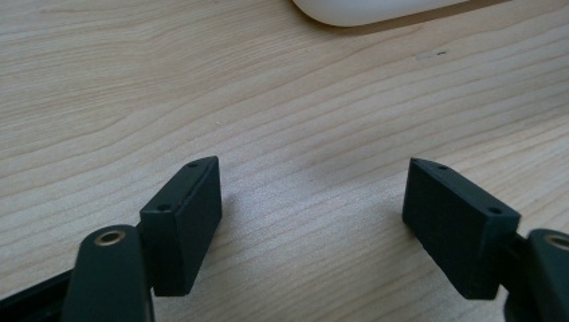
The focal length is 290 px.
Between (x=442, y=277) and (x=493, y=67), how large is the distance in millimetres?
110

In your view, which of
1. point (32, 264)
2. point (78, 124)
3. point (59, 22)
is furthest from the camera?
point (59, 22)

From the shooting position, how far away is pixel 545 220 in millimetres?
104

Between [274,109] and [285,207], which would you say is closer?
[285,207]

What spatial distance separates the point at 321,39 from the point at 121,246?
134mm

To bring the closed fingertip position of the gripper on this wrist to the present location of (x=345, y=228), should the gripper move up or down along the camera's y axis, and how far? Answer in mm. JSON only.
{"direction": "down", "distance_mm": 18}

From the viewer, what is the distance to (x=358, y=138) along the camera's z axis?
0.122m

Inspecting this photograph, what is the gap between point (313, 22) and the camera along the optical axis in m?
0.159

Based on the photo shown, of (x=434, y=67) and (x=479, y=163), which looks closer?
(x=479, y=163)

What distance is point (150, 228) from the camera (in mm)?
64

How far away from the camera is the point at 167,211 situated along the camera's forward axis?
0.064 m

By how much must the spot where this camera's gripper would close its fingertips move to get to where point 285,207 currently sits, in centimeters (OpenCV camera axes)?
(-1.0, 1.0, -0.6)

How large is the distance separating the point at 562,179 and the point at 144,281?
0.484 feet

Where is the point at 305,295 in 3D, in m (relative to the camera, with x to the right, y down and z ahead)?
(0.007, 0.043, 0.092)

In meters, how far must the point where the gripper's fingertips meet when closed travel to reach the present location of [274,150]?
0.019

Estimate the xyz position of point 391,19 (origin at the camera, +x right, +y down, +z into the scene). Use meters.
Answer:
(0.060, -0.079, 0.161)

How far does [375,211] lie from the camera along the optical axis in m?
0.106

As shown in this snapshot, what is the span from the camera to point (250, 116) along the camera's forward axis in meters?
0.127

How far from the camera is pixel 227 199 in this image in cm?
10.8

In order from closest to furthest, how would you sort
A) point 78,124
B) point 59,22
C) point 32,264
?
1. point 32,264
2. point 78,124
3. point 59,22

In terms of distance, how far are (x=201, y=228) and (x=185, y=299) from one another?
0.100ft

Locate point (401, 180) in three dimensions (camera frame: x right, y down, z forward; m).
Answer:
(0.046, 0.008, 0.112)

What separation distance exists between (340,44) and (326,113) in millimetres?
46

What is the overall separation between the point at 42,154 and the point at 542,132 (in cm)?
20.9

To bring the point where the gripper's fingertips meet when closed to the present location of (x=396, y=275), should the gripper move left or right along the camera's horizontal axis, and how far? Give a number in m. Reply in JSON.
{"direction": "right", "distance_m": 0.027}

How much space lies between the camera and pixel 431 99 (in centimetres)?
13.2
